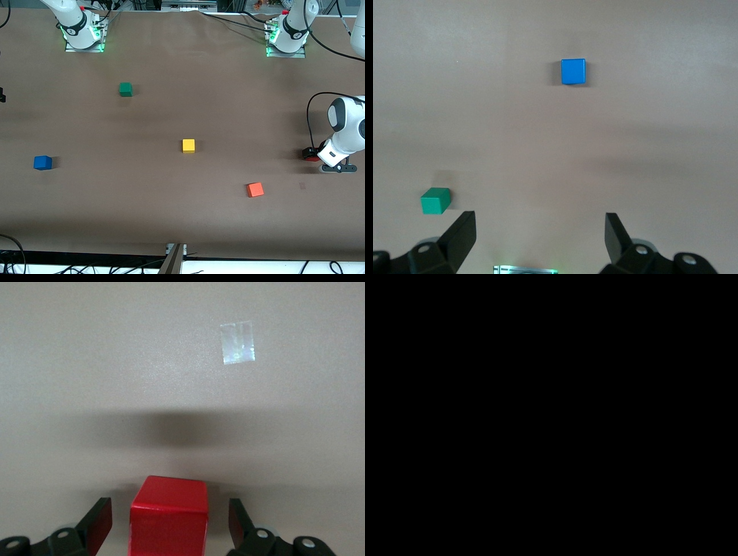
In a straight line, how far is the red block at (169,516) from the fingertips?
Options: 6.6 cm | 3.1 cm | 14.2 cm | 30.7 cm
3.1 cm
